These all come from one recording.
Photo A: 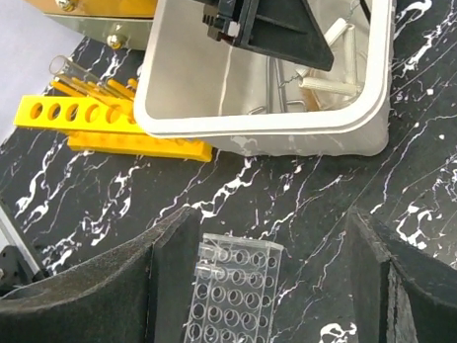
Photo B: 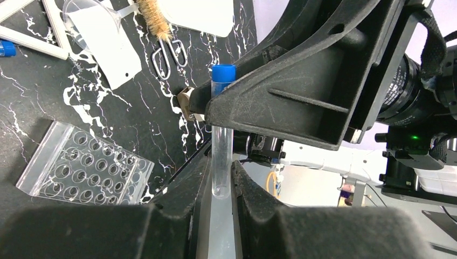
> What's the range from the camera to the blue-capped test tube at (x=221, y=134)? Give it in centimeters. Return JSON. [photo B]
{"value_cm": 13.0}
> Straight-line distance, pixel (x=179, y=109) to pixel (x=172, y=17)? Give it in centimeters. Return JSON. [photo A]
{"value_cm": 8.5}
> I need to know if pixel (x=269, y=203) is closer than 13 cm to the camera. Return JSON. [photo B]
{"value": true}
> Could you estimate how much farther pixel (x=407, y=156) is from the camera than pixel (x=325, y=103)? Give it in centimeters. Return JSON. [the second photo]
{"value_cm": 9.7}
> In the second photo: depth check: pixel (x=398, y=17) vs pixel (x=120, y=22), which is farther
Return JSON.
{"value": "pixel (x=120, y=22)"}
